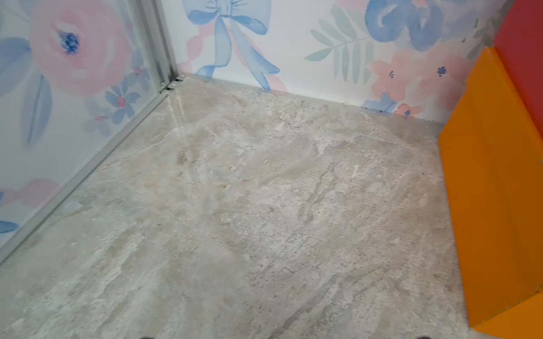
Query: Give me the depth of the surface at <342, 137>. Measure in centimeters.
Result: Around 37 centimeters
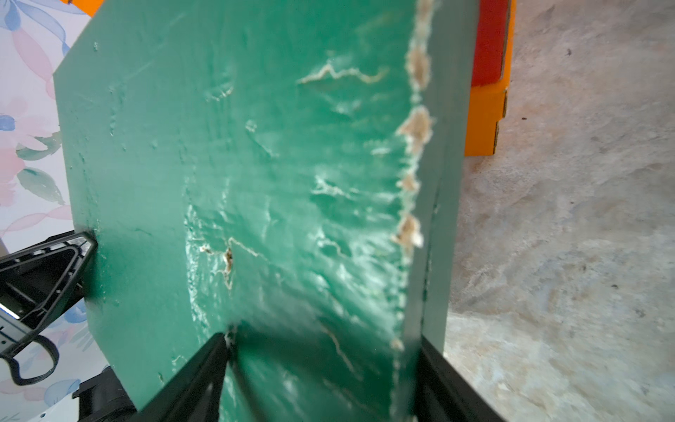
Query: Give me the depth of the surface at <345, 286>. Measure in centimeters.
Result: Around 6 centimeters
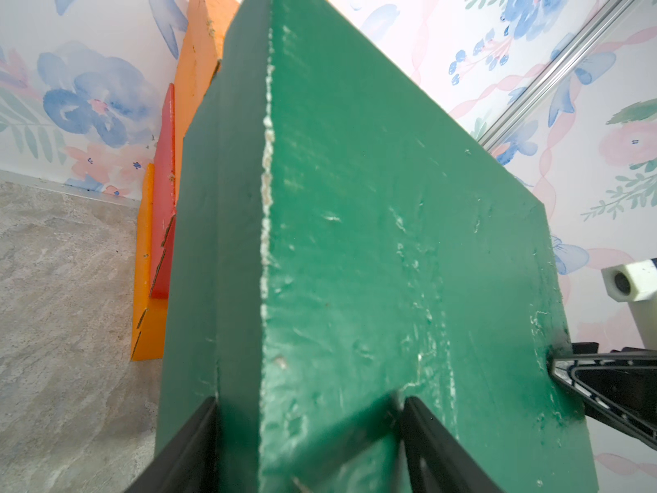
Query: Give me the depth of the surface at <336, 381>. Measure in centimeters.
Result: Around 8 centimeters
